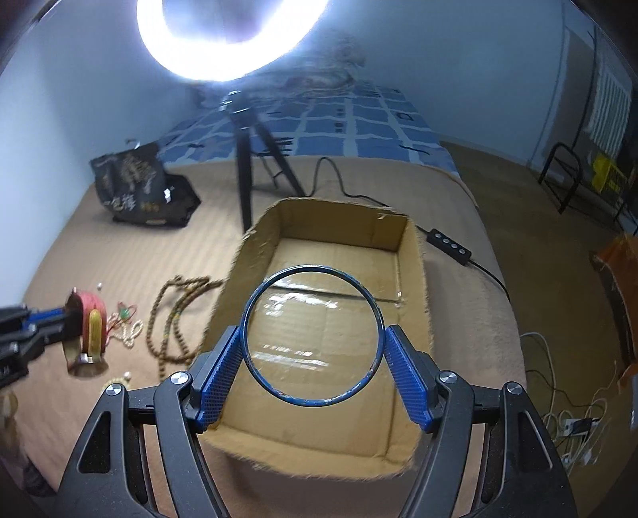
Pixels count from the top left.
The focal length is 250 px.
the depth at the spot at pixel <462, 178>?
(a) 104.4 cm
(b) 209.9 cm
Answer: a
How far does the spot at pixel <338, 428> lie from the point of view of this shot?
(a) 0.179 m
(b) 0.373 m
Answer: a
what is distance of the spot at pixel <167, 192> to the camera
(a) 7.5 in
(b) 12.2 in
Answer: b
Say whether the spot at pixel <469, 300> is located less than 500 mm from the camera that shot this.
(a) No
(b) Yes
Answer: b
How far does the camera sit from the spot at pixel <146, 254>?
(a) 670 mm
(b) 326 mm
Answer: b
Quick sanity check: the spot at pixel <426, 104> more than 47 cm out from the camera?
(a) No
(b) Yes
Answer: b
